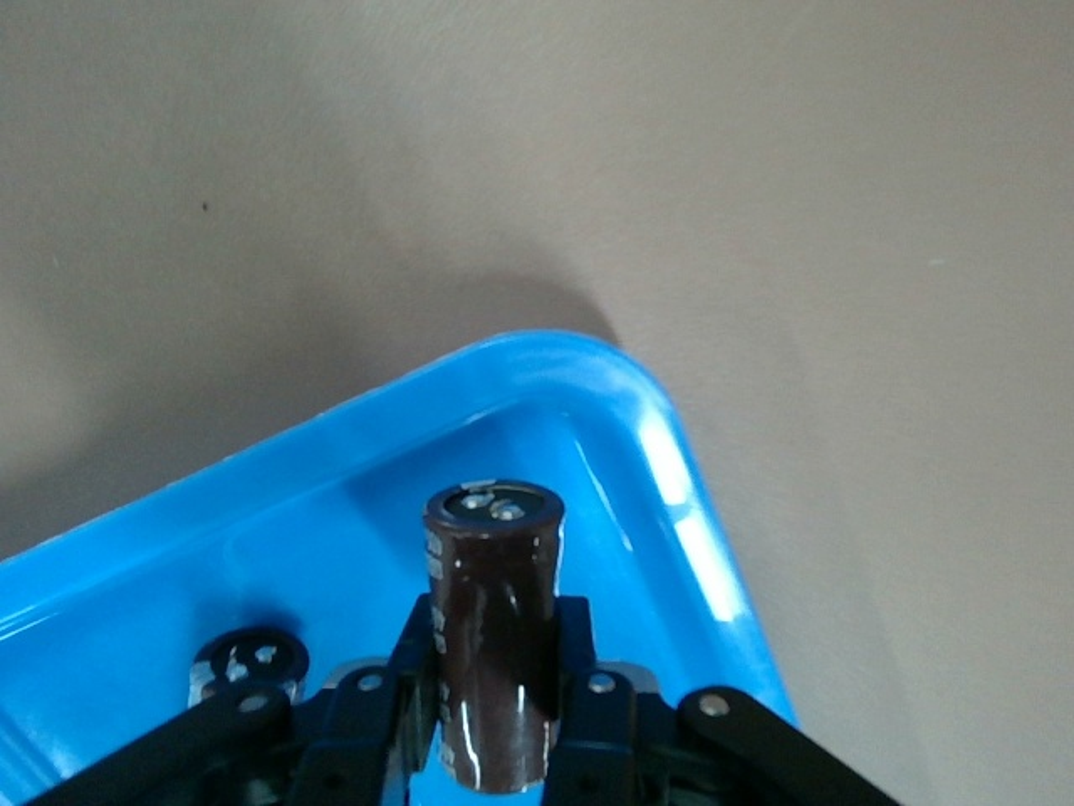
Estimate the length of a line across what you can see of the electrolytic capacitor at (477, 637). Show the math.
Real size ≈ 2.6 cm
Opposite edges: (433, 637), (557, 637)
Size in pixels = 557 - 433 = 124 px
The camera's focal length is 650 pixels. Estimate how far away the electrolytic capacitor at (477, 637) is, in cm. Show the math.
Depth = focal length · real size / size in pixels = 650 · 2.6 / 124 = 13.6 cm
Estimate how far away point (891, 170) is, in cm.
17.1
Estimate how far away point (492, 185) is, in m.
0.163
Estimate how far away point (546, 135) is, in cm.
16.1
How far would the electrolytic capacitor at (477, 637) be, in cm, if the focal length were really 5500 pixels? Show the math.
Depth = focal length · real size / size in pixels = 5500 · 2.6 / 124 = 115.3 cm
